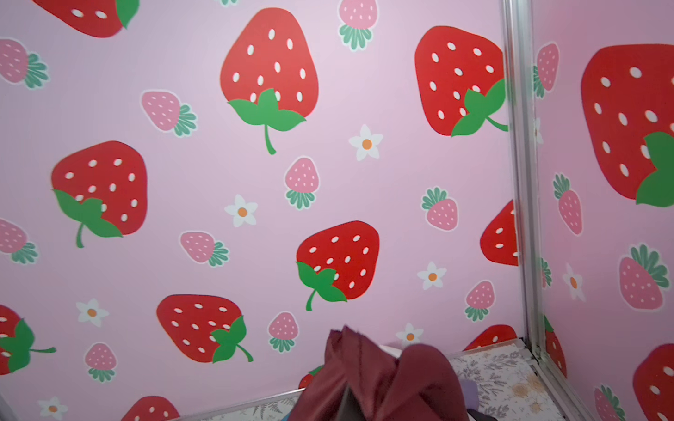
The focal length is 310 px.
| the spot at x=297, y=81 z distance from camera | 22.0 inches. |
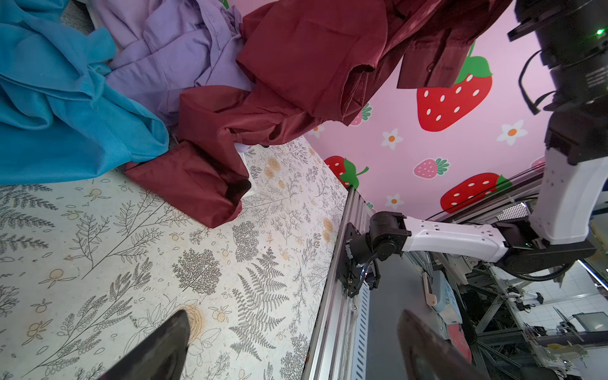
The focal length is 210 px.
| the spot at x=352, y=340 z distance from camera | 16.2 inches. |
